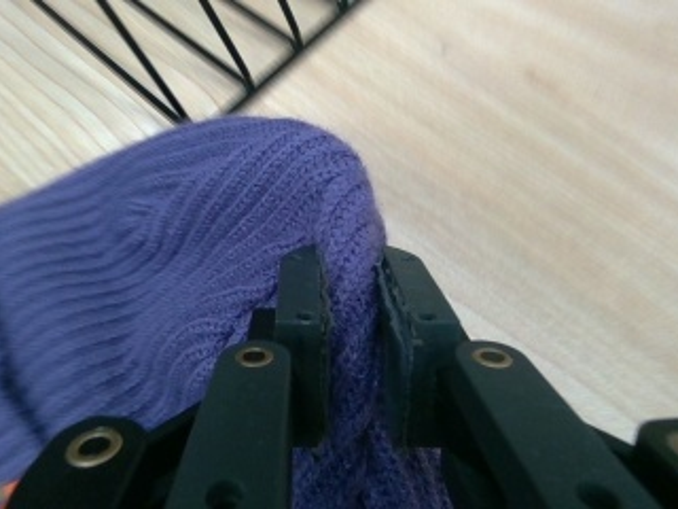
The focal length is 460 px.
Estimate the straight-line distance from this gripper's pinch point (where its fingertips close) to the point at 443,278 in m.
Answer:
0.069

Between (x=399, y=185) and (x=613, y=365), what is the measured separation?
97mm

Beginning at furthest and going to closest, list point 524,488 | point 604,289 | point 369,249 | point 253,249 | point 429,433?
point 604,289 → point 253,249 → point 369,249 → point 429,433 → point 524,488

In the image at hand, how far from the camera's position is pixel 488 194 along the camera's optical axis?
18.2 centimetres

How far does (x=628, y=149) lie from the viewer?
18.7 cm

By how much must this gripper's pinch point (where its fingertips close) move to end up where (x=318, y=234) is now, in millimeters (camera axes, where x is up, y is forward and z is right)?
(11, 2, -6)

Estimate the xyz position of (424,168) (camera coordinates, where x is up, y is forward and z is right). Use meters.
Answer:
(0.034, 0.187, 0.034)

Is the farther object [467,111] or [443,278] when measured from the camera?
[467,111]

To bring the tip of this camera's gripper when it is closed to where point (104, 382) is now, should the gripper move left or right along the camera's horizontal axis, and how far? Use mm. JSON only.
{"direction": "left", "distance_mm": 85}

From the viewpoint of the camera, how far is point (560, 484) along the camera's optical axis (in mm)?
48

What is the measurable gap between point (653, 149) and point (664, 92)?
0.028 meters

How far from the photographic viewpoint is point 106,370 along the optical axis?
16.0 cm

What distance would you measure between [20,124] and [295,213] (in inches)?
6.33

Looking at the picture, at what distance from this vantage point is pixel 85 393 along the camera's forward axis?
0.516 ft

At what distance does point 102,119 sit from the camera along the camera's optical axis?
20.0 centimetres

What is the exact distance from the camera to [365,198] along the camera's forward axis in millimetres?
119

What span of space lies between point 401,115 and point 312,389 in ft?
0.481

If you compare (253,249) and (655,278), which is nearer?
(253,249)

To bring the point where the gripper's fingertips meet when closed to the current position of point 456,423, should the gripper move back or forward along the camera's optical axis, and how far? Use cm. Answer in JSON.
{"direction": "back", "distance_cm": 4.5}

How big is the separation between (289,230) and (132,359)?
8.0 cm

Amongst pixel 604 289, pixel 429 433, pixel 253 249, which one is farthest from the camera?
pixel 604 289

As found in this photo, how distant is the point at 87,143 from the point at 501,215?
0.581 feet

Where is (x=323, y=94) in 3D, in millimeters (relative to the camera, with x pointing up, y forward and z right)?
(70, 201, -7)

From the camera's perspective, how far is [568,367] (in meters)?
0.160

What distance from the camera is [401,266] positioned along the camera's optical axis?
9.6 centimetres

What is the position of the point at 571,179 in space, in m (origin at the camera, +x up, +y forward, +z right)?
(0.029, 0.183, 0.089)

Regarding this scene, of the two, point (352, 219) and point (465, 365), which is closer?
point (465, 365)
